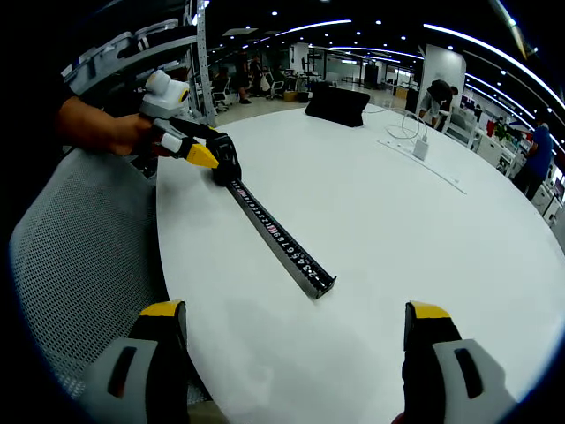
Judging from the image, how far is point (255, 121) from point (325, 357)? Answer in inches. Approximately 27.5 inches
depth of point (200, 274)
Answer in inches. Approximately 8.0 inches
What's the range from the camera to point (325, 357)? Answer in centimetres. Approximately 13.8 centimetres
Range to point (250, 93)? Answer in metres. Approximately 4.439 metres
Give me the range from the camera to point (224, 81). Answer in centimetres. Approximately 332.4 centimetres
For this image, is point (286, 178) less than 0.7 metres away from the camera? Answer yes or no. Yes
